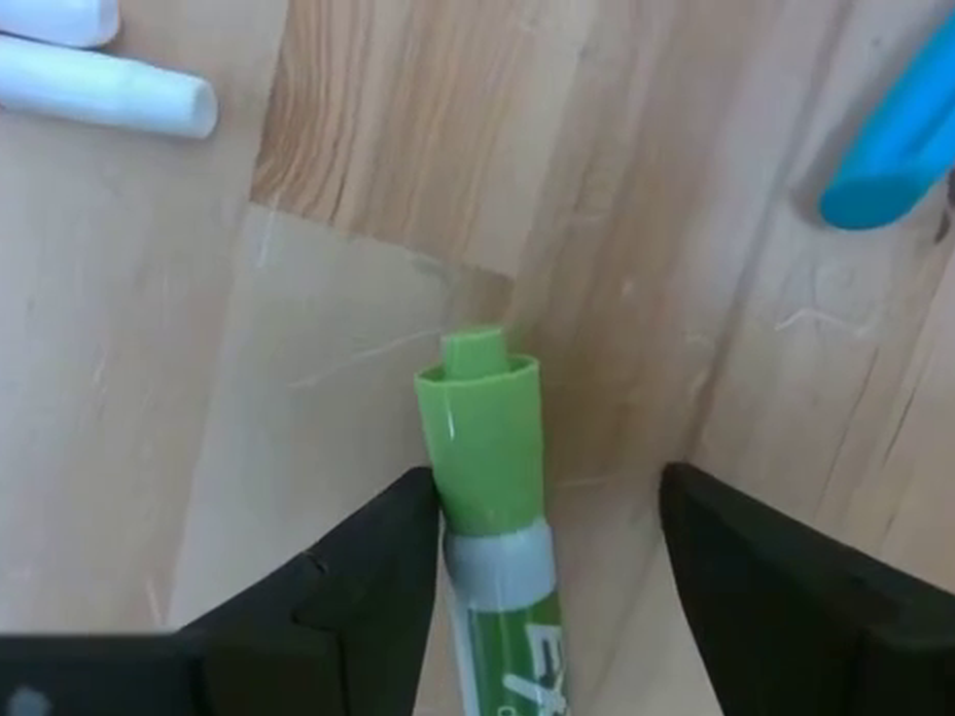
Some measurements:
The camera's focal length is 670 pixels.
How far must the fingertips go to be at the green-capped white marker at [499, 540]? approx. 16 mm
